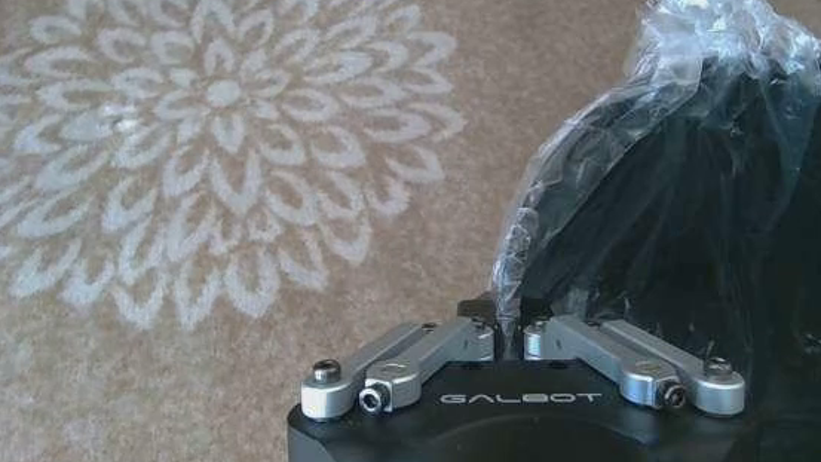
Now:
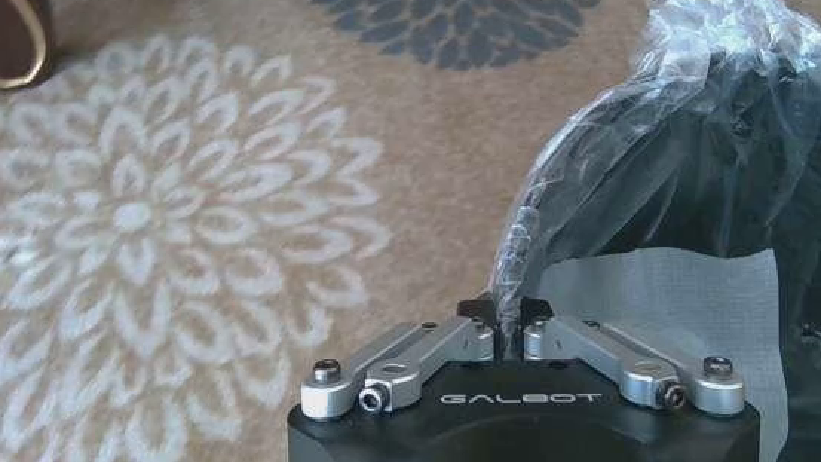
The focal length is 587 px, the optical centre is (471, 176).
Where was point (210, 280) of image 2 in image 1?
[296, 152]
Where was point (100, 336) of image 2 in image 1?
[199, 195]
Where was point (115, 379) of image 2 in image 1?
[213, 232]
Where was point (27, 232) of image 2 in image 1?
[129, 102]
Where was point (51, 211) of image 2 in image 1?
[149, 85]
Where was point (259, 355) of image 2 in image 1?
[343, 219]
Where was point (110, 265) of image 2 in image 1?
[205, 134]
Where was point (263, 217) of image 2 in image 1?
[344, 99]
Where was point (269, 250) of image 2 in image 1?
[350, 128]
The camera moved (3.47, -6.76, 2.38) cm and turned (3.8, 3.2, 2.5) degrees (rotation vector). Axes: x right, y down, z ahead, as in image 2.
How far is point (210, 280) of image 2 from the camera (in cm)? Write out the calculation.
In image 1: (296, 152)
Lens distortion: small
With the camera's turn undone = (296, 152) rotated by (-3.8, -3.2, -2.5) degrees = (260, 199)
Parallax in y = 199 - 280 = -81 px
Pixels from centre = 199 - 176 = 23 px
Depth = (focal length * move down - pixels from centre * move ahead) / parallax = (587 * (-6.76) - 23 * 2.38) / (-81) = (-3968.12 - 54.74) / (-81) = -4022.86 / (-81) = 49.7 cm
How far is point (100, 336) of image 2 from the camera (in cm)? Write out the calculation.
In image 1: (199, 195)
Lens distortion: small
With the camera's turn undone = (199, 195) rotated by (-3.8, -3.2, -2.5) degrees = (159, 248)
Parallax in y = 248 - 336 = -88 px
Pixels from centre = 248 - 176 = 72 px
Depth = (focal length * move down - pixels from centre * move ahead) / parallax = (587 * (-6.76) - 72 * 2.38) / (-88) = (-3968.12 - 171.36) / (-88) = -4139.48 / (-88) = 47.0 cm
